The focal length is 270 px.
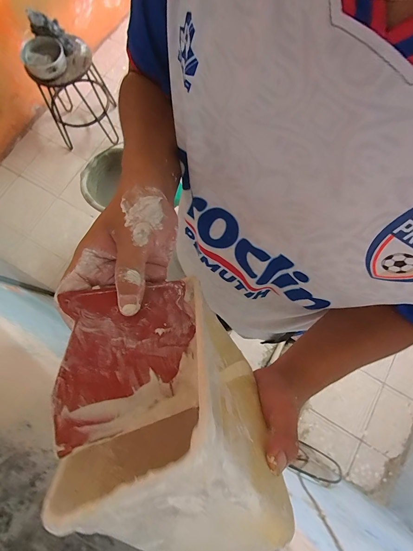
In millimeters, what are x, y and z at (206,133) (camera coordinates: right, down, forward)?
(0, -126, 237)

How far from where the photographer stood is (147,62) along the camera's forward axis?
0.308m

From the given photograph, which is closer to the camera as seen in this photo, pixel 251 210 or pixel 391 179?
pixel 391 179

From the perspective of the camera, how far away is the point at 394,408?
1.386 m

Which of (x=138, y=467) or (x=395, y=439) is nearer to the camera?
(x=138, y=467)

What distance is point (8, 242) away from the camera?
1.615 metres

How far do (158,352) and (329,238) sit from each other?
0.530 feet

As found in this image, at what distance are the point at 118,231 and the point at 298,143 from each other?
145mm

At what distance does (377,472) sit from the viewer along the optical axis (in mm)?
1261

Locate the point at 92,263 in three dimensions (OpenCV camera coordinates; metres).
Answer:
(-0.089, -0.010, 0.210)

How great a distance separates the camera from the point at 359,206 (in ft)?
0.604

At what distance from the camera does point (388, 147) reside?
0.157m

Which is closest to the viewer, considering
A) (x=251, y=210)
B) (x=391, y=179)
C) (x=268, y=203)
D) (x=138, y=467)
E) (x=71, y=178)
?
(x=391, y=179)

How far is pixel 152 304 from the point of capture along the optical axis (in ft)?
0.758

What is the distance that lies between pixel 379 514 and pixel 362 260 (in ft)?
5.014

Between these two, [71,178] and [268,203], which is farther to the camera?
[71,178]

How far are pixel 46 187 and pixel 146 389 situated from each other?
1904 millimetres

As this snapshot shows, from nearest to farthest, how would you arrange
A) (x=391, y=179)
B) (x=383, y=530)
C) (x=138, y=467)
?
(x=391, y=179) < (x=138, y=467) < (x=383, y=530)

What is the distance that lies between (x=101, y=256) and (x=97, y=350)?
0.073 metres

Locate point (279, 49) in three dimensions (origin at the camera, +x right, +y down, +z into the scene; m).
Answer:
(0.044, -0.137, 0.163)

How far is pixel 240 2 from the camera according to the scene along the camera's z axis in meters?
0.167

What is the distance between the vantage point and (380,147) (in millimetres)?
159

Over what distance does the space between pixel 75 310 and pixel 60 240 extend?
5.428 ft
